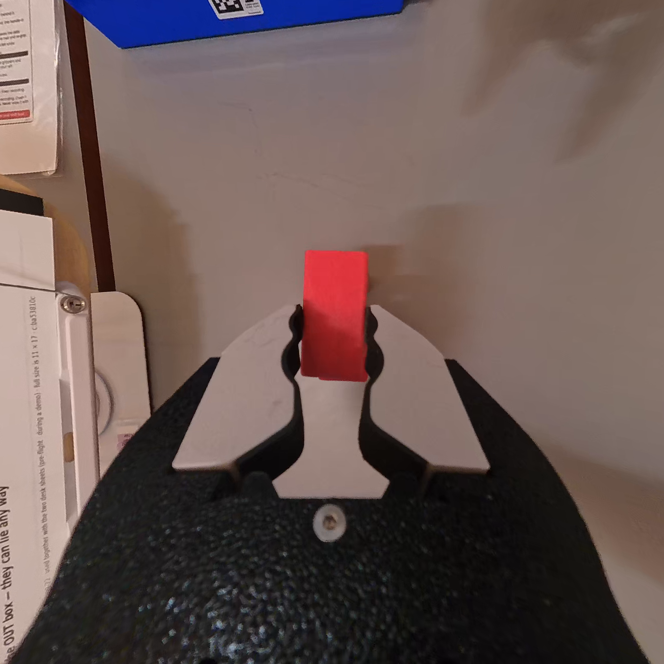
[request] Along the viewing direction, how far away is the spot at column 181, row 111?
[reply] approximately 10.4 in
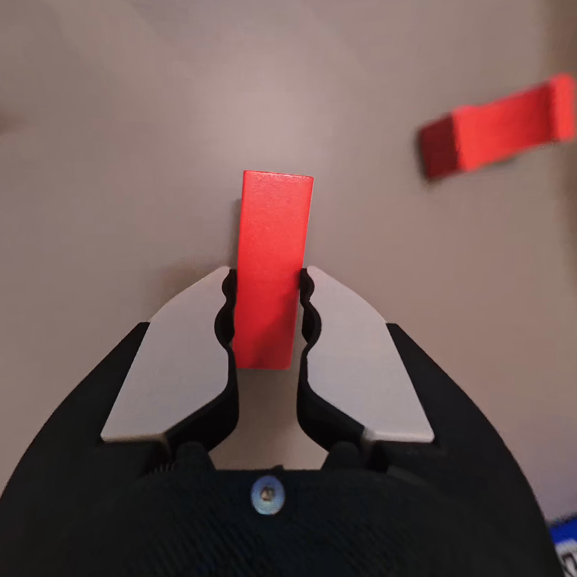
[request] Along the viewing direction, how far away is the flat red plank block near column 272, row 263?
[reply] approximately 5.2 in
